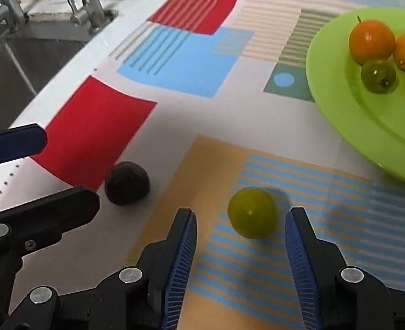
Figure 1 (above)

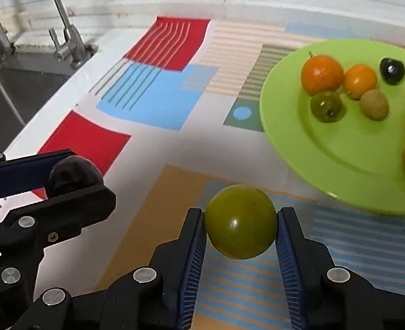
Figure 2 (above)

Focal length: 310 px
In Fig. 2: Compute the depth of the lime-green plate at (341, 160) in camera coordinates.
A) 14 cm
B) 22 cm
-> B) 22 cm
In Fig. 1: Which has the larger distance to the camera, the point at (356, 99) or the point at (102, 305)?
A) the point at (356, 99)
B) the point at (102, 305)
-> A) the point at (356, 99)
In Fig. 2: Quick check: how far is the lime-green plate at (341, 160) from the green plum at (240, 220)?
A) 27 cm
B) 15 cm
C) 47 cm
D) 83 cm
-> B) 15 cm
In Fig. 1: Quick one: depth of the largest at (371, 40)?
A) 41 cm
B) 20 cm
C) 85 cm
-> B) 20 cm
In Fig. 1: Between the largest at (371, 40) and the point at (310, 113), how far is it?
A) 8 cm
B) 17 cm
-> A) 8 cm
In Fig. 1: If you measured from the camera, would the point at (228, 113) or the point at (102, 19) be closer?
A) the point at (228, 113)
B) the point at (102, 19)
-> A) the point at (228, 113)
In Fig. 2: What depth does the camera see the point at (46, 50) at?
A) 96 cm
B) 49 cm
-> B) 49 cm
